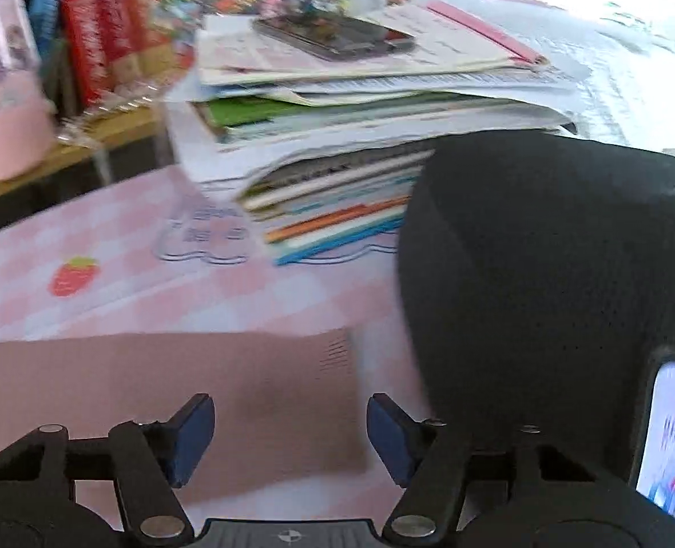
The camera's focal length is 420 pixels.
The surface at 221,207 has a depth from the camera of 30 centimetres.
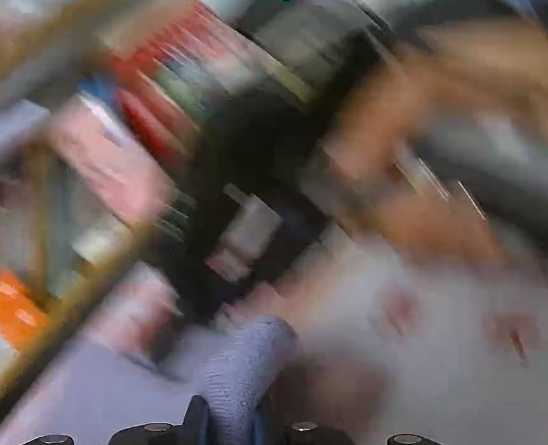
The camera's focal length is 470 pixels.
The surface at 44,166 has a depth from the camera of 57 centimetres.
